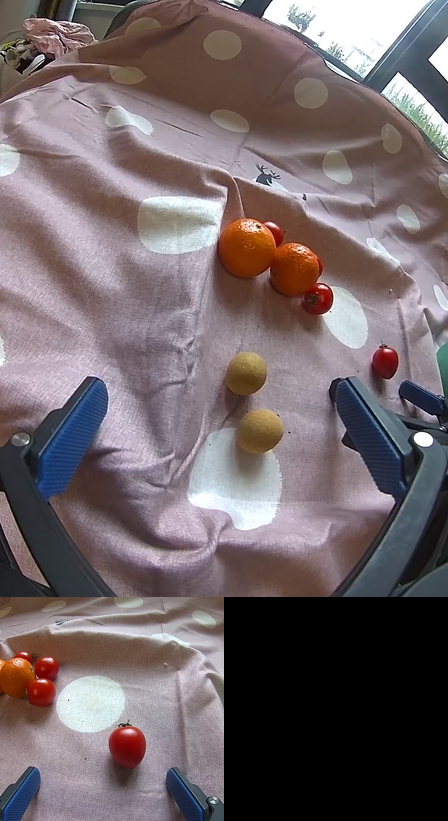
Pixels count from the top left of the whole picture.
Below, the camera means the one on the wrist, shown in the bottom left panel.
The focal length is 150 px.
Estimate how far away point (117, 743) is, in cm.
10.1
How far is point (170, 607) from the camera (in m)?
0.24
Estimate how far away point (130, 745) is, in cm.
9.8
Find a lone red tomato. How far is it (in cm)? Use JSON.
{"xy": [127, 747], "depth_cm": 9.9}
